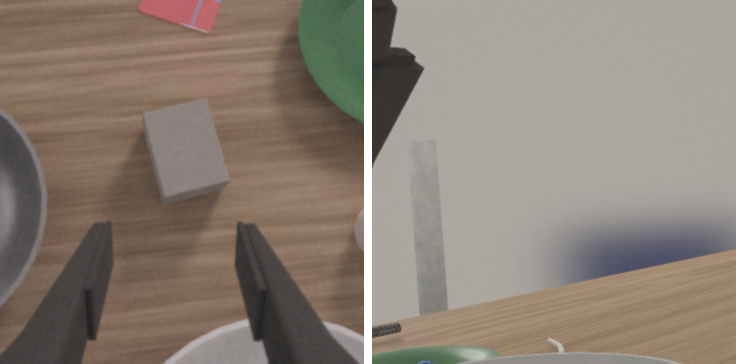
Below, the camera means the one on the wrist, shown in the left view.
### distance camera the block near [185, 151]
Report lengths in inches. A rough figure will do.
Around 10 inches.

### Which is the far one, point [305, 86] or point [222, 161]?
Point [305, 86].

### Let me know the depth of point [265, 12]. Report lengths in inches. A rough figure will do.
Around 12 inches.

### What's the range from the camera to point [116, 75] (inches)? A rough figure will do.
Around 12 inches.

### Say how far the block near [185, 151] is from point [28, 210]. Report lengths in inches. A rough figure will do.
Around 4 inches.

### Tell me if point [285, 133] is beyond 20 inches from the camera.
No.

